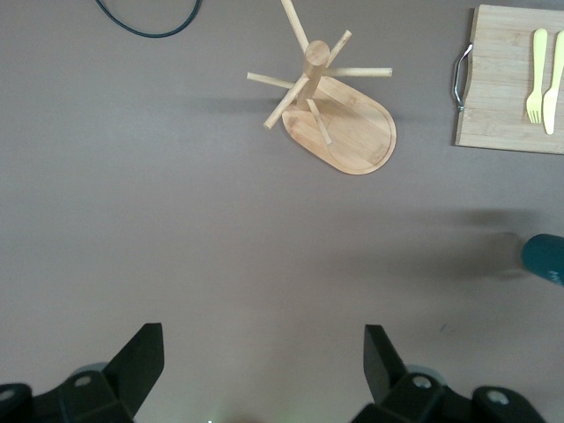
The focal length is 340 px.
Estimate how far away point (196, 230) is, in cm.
65.5
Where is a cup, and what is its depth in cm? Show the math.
Location: (545, 259)
Endpoints: (542, 233), (542, 278)
Size in pixels = 278 - 233 = 45 px
Physical size: about 8.4 cm
Distance = focal length * physical size / size in pixels = 340 * 8.4 / 45 = 63.5 cm
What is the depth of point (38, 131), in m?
0.63
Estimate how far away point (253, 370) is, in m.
0.69
